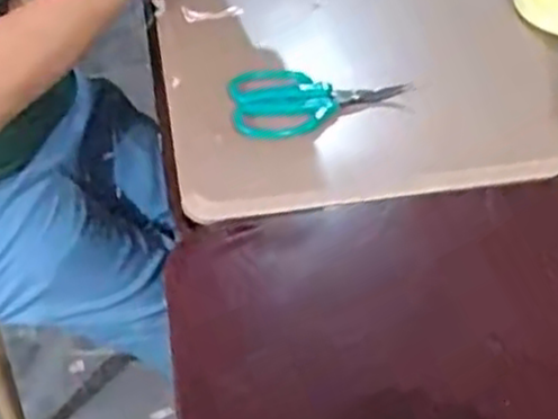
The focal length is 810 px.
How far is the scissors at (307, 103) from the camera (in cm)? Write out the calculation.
Edge pixels: (226, 89), (409, 89)
True size across the line of sight: about 15.6 cm
Size in pixels = 409 - 226 = 183 px
Depth = focal length * true size / size in pixels = 810 * 15.6 / 183 = 69.0 cm
